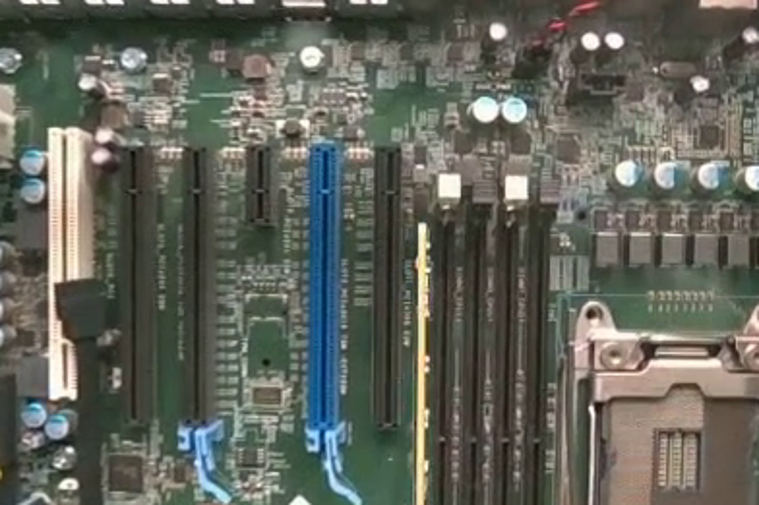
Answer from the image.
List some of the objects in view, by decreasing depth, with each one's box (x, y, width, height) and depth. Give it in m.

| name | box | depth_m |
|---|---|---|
| black memory slot | [118, 145, 41, 277] | 0.244 |
| black memory slot | [180, 147, 37, 277] | 0.243 |
| black memory slot | [246, 145, 31, 81] | 0.241 |
| black memory slot | [372, 147, 33, 283] | 0.240 |
| blue expansion slot | [176, 420, 56, 83] | 0.238 |
| white connector slot | [46, 128, 49, 271] | 0.235 |

